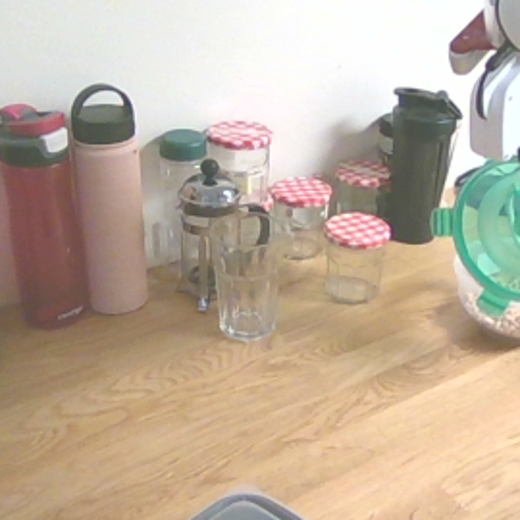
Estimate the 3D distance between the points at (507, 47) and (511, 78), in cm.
2.7
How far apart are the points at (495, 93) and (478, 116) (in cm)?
2.8
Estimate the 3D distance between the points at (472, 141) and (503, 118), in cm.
4.2
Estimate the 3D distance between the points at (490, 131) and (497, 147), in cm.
1.6
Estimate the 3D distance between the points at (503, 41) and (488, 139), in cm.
8.5
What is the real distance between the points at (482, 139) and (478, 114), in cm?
2.5
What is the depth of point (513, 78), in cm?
63.2
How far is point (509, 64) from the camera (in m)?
0.644
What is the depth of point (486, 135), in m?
0.657
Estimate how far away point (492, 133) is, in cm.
65.2
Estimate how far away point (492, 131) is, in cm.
65.0
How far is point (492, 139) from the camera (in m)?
0.656
